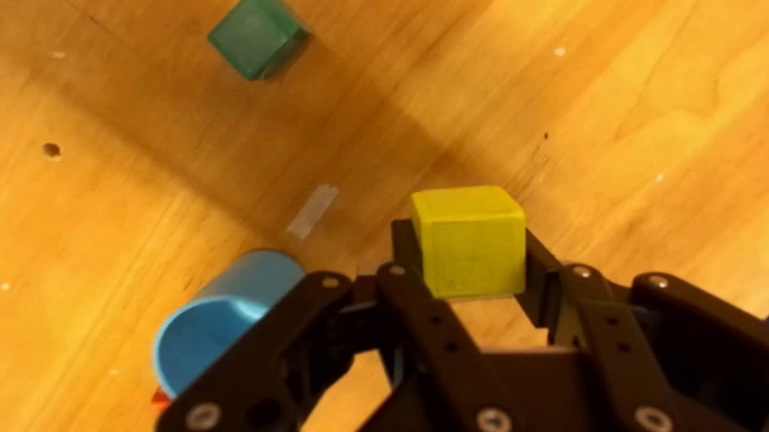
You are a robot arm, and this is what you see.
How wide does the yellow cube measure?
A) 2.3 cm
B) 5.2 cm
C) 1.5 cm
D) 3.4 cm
D
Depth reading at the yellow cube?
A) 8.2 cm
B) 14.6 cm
B
